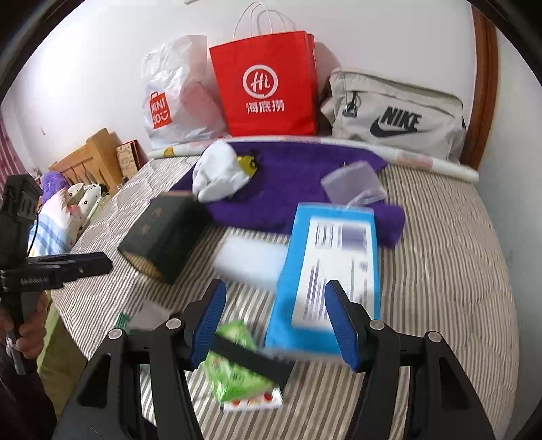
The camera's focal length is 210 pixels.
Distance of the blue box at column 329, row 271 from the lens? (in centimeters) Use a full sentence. The blue box at column 329, row 271 has a depth from the camera of 17.2 cm.
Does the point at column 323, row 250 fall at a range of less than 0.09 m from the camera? nope
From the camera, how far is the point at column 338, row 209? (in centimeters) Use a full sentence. In camera coordinates, the point at column 338, row 209 has a depth of 22.2 cm.
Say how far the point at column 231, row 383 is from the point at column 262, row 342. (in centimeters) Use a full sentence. From the point at column 231, row 383 to the point at column 262, row 342 it is 5.8 cm.
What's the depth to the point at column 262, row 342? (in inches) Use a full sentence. The point at column 262, row 342 sits 7.5 in from the camera.
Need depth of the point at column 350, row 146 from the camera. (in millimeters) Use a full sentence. The camera sees the point at column 350, row 146 at a depth of 371 mm.
